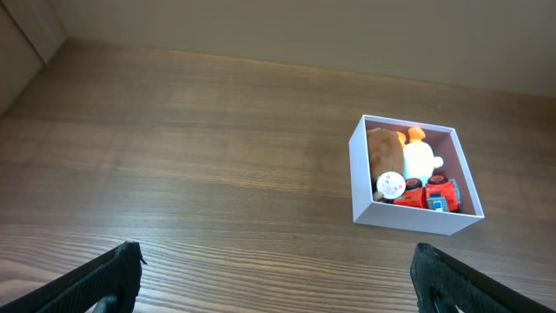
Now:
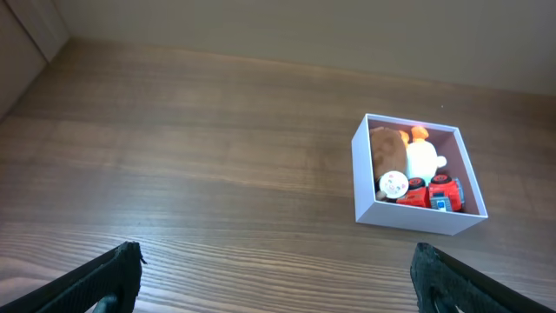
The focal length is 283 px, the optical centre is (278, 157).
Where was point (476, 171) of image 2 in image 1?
[473, 171]
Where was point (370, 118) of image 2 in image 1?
[367, 119]
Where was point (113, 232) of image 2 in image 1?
[110, 234]
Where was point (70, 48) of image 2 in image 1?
[67, 49]
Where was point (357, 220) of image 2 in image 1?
[354, 220]
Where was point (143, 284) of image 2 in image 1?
[141, 286]
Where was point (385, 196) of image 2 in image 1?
[382, 196]
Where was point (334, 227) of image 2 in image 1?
[332, 227]
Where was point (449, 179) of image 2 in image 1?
[446, 180]
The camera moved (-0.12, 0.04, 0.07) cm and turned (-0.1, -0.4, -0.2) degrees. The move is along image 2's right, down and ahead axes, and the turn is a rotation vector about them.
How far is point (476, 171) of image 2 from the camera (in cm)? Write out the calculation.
Match in image 1: (473, 171)
Lens distortion: small
Corrected for the turn = (473, 171) rotated by (0.1, 0.4, 0.2) degrees = (476, 171)
Disparity in x = 476 - 476 = 0 px, too small to triangulate
Depth ≈ 61.4 cm
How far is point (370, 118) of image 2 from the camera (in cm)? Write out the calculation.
Match in image 1: (367, 119)
Lens distortion: small
Corrected for the turn = (367, 119) rotated by (0.1, 0.4, 0.2) degrees = (369, 119)
Disparity in x = 369 - 370 = -1 px, too small to triangulate
Depth ≈ 55.0 cm
